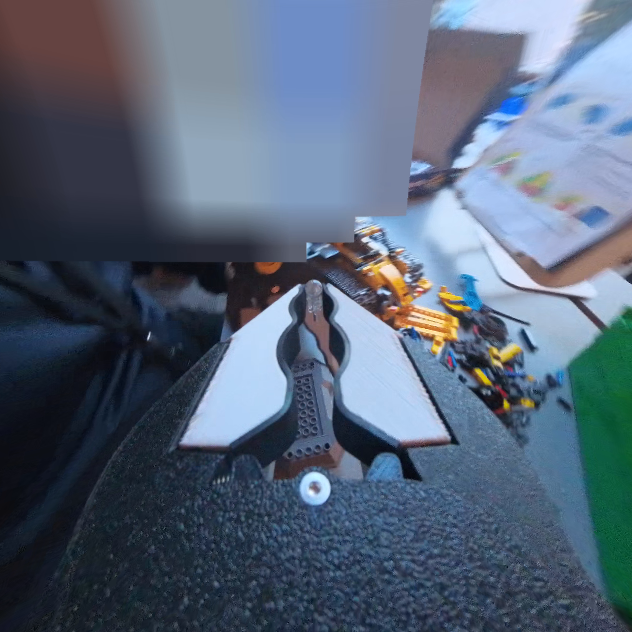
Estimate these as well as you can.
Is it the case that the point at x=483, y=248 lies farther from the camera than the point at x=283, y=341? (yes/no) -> Yes.
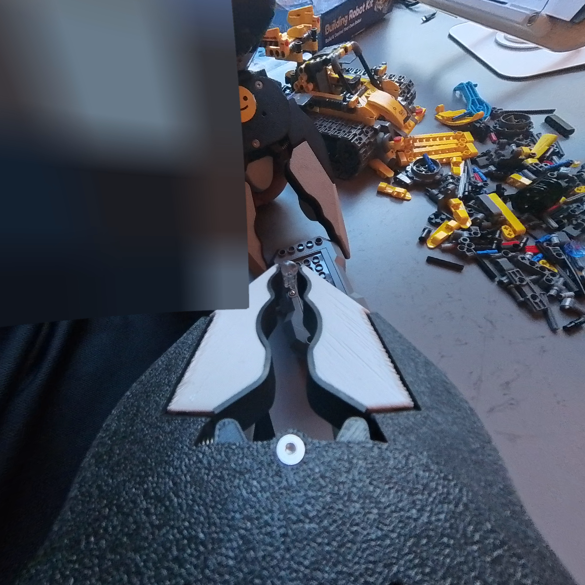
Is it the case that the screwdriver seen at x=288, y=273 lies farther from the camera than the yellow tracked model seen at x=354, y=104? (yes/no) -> No.
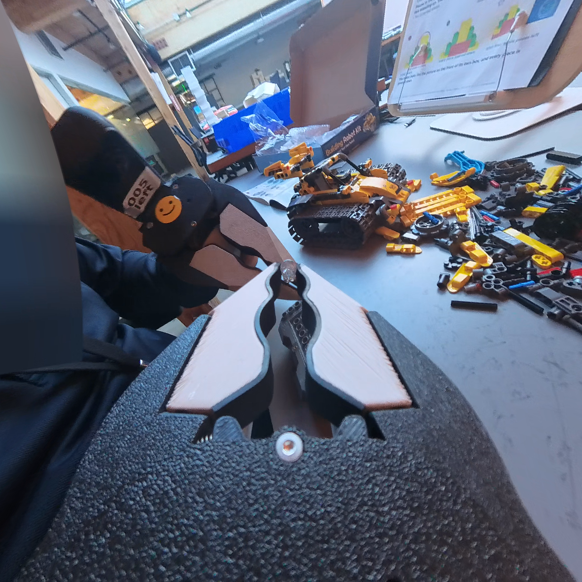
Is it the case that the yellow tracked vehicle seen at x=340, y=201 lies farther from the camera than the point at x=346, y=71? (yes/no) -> No.
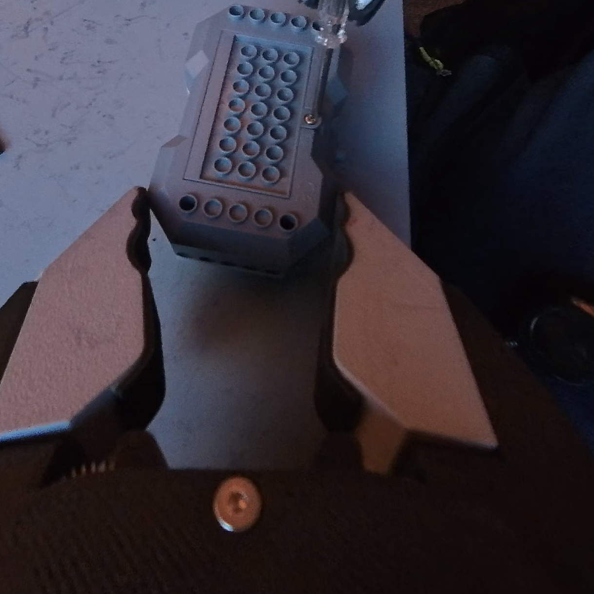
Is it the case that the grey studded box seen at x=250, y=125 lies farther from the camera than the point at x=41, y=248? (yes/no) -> No.
